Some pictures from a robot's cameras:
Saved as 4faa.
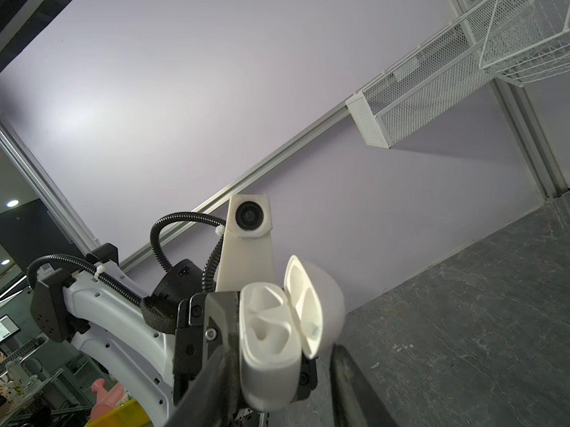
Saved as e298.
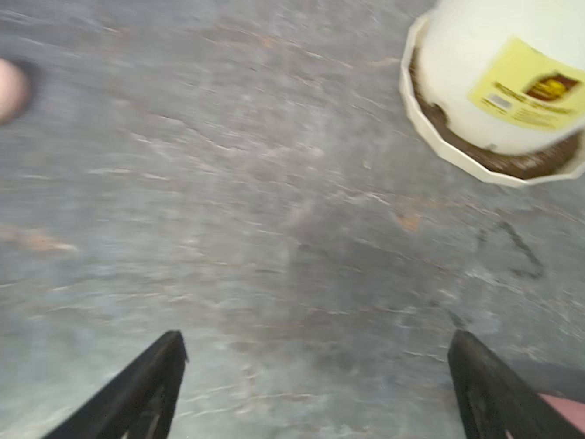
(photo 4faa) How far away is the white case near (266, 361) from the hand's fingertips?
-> 1.2 centimeters
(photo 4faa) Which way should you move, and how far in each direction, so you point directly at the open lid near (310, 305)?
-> right by 1.1 centimeters; up by 1.7 centimeters
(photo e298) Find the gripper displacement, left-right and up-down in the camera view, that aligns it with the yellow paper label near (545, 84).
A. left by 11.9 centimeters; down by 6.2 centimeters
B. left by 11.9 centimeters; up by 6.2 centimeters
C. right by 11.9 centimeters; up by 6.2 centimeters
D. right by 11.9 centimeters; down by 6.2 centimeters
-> C
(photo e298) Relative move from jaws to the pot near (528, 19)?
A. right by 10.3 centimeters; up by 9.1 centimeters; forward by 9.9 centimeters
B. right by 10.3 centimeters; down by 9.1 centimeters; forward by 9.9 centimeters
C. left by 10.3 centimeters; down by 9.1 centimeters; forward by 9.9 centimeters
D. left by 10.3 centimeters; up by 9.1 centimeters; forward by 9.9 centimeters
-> A
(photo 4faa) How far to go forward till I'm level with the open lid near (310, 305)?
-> 0.9 centimeters
